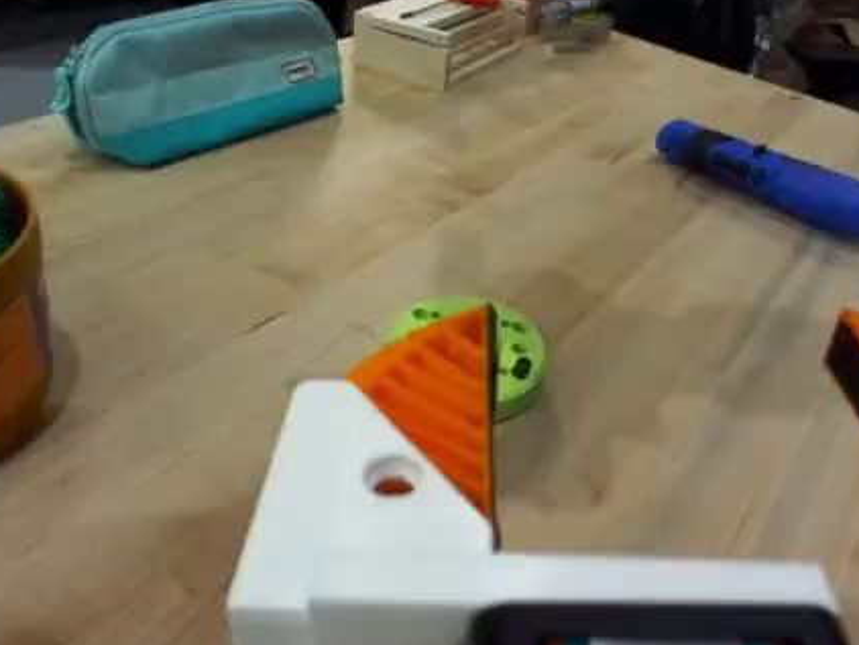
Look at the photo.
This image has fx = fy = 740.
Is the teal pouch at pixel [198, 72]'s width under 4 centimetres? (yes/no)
no

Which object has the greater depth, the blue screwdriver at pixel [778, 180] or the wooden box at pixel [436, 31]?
I'd go with the wooden box.

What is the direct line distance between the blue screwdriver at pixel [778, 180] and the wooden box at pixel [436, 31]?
Roughly 35.6 centimetres in a straight line.

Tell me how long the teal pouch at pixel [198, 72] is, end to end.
Around 22.8 centimetres, longest side.

